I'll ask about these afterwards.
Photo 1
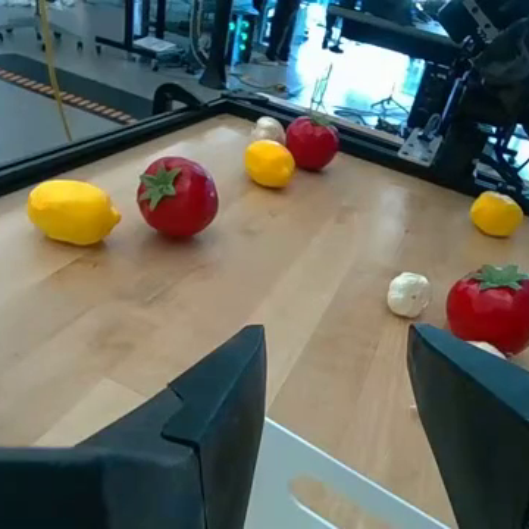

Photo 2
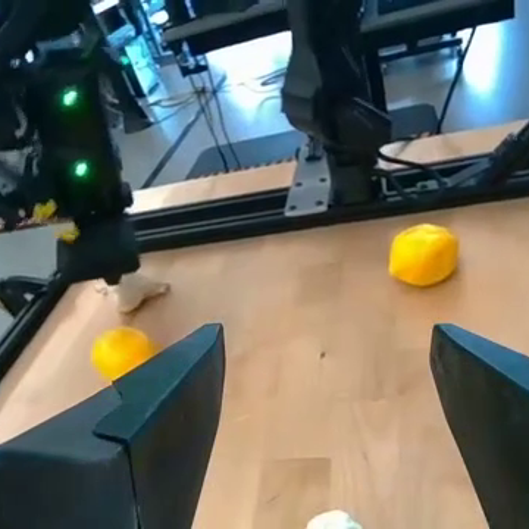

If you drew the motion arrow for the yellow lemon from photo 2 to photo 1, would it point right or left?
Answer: left
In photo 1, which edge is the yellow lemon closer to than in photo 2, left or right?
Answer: left
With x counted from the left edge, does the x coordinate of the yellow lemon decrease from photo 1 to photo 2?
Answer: no
